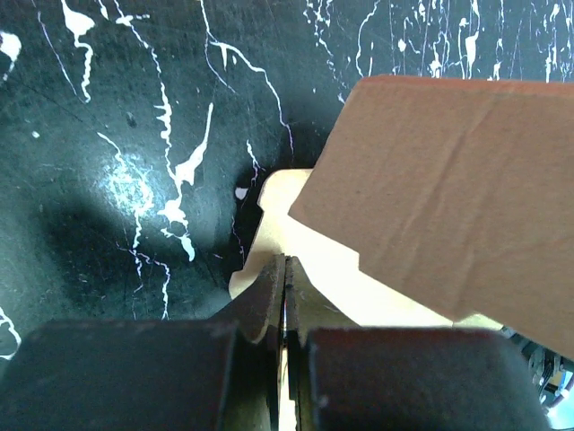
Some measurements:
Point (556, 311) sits 7.1 cm from the camera.
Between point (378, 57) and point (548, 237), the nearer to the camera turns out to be point (548, 237).
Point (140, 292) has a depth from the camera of 13.5 cm.
